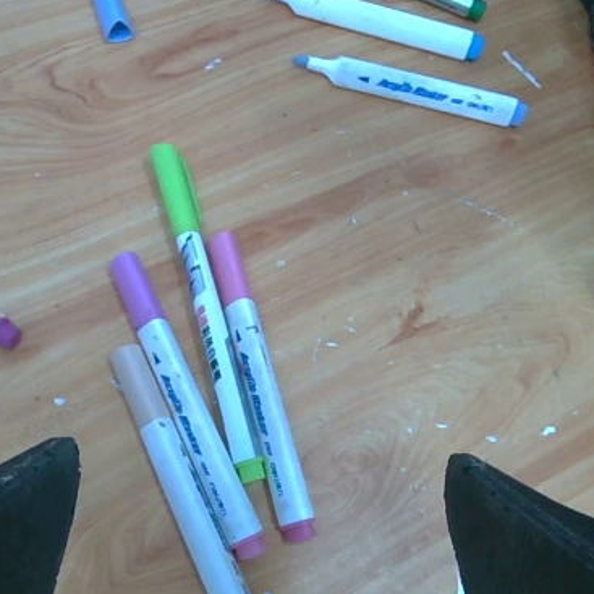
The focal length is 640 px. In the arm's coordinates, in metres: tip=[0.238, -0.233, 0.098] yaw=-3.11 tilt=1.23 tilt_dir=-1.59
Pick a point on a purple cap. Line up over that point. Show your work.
Purple cap: at (131, 280)
Going straight down, the gripper lands at: (228, 510)
Gap right in the picture ≈ -0.041 m
Gap up in the picture ≈ 0.083 m
Picture right, in the arm's axes = (cos(yaw), sin(yaw)) = (cos(-3.11), sin(-3.11)) = (-1.000, -0.032)
Picture up, in the arm's axes = (-sin(yaw), cos(yaw)) = (0.032, -1.000)
Move = gap right × picture right + gap up × picture up = -0.041 × (-1.000, -0.032) + 0.083 × (0.032, -1.000) = (0.044, -0.082) m
New position = tip + move = (0.238, -0.233) + (0.044, -0.082) = (0.282, -0.315) m
Length of the move = √(0.044² + (-0.082)²) = 0.093 m
Lined up before moving (within 0.02 m)? 0.093 ≥ 0.02, so no
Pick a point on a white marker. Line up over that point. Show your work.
White marker: at (373, 78)
Going straight down, the gripper lands at: (228, 510)
Gap right in the picture ≈ 0.056 m
Gap up in the picture ≈ 0.196 m
Picture right, in the arm's axes = (cos(yaw), sin(yaw)) = (cos(-3.11), sin(-3.11)) = (-1.000, -0.032)
Picture up, in the arm's axes = (-sin(yaw), cos(yaw)) = (0.032, -1.000)
Move = gap right × picture right + gap up × picture up = 0.056 × (-1.000, -0.032) + 0.196 × (0.032, -1.000) = (-0.050, -0.198) m
New position = tip + move = (0.238, -0.233) + (-0.050, -0.198) = (0.188, -0.431) m
Length of the move = √((-0.050)² + (-0.198)²) = 0.204 m
Lined up before moving (within 0.02 m)? 0.204 ≥ 0.02, so no
